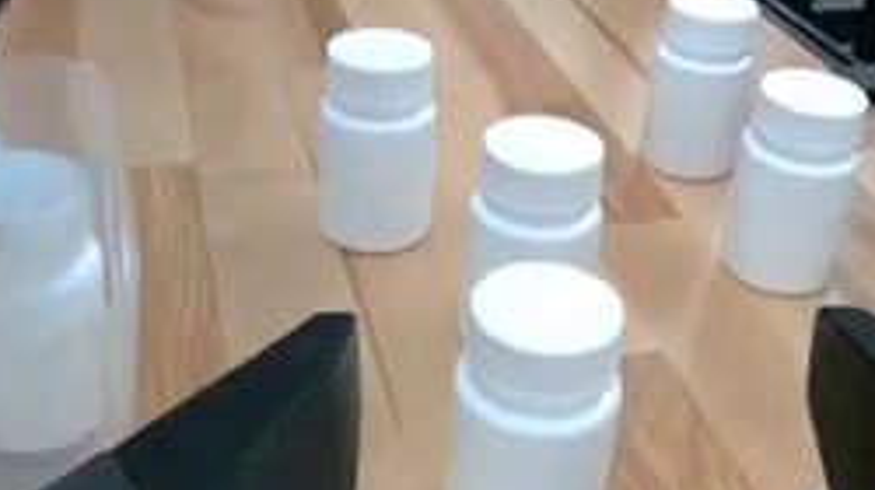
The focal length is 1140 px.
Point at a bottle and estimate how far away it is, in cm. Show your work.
Pixel: (792, 194)
Edge pixels: (774, 293), (819, 70)
Apparent size = √((819 − 774)² + (293 − 70)²) = 227 px
Actual size ≈ 7.8 cm
Distance from the camera = focal length × actual size / apparent size = 1140 × 7.8 / 227 = 39.2 cm
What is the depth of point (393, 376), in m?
0.34
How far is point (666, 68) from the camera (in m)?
0.45
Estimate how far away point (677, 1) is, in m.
0.44
